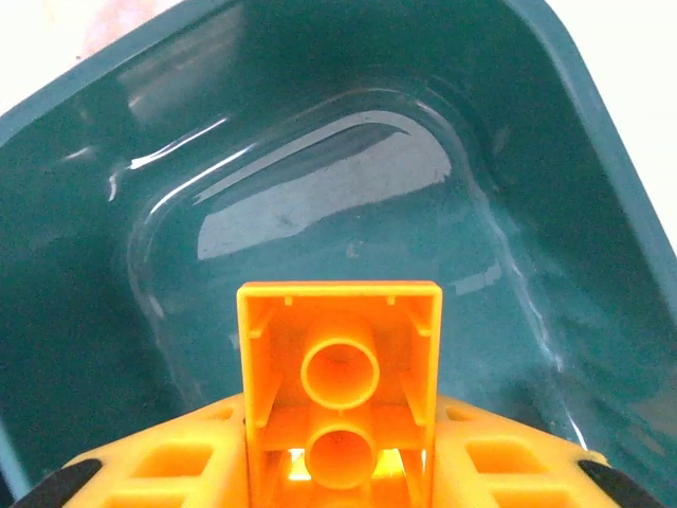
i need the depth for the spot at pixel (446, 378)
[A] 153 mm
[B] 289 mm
[A] 153 mm
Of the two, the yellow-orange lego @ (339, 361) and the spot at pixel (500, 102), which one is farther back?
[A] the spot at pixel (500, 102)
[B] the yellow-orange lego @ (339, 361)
[A] the spot at pixel (500, 102)
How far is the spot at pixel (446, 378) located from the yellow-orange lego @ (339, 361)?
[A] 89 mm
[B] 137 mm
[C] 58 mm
[A] 89 mm
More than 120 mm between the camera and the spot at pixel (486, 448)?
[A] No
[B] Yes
[A] No
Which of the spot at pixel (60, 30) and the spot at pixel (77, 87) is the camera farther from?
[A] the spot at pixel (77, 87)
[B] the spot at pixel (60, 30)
[B] the spot at pixel (60, 30)
